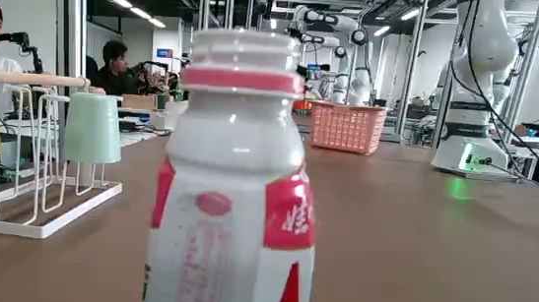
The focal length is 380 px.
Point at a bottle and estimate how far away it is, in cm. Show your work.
Pixel: (230, 276)
Edges: (151, 222), (315, 238)
Size in the image = sqrt((315 - 151)^2 + (238 - 222)^2) = 165 px
Real size ≈ 5.4 cm
Depth = focal length * real size / size in the image = 380 * 5.4 / 165 = 12.4 cm
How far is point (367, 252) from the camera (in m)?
0.48
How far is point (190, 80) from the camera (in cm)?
12.0
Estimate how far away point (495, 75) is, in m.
1.09
